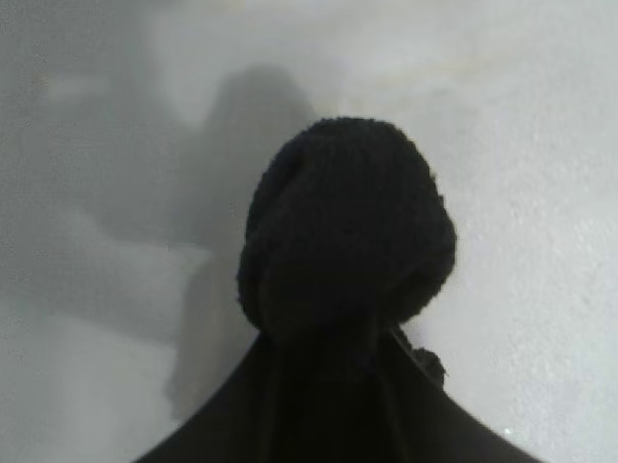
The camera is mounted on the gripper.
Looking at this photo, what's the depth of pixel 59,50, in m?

0.179 m.

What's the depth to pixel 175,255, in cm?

Pixel 175,255 sits about 18.6 cm away.

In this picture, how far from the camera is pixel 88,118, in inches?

Estimated at 7.1 in.

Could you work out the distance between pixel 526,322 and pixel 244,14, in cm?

approx 13.6 cm

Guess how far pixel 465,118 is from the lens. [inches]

That's 6.4 in.

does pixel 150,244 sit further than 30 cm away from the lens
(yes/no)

no

